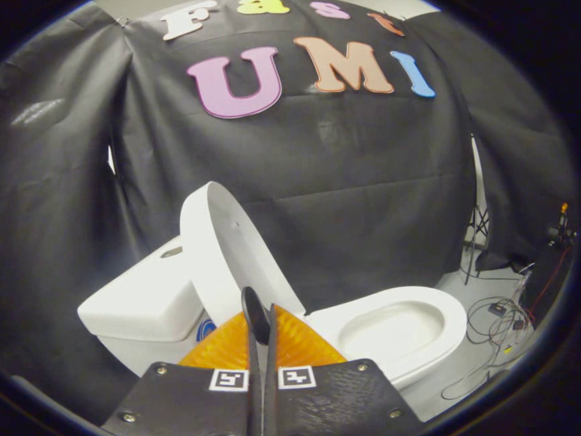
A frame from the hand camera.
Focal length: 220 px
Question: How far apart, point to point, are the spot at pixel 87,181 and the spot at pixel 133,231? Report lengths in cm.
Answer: around 23.3 centimetres

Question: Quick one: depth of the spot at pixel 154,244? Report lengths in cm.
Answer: around 58.6 centimetres

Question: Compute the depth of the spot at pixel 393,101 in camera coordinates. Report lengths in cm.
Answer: around 67.2 centimetres

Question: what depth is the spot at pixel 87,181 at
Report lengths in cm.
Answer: around 39.6 centimetres

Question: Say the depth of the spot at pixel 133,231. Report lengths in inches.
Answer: around 21.6 inches

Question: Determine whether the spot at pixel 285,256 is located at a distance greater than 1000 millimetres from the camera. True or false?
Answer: false

